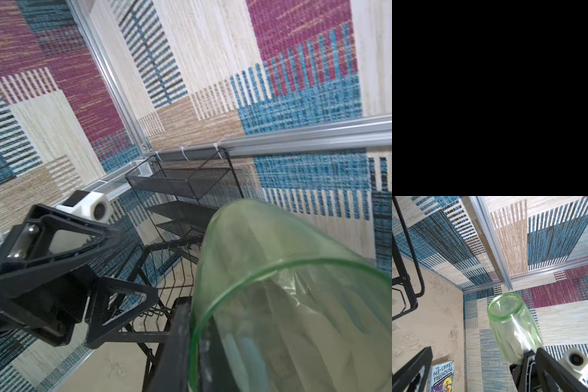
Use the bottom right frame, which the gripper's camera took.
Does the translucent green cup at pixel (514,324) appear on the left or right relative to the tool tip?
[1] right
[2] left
[1]
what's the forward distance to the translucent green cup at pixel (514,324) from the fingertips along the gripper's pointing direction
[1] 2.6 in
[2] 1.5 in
[1]
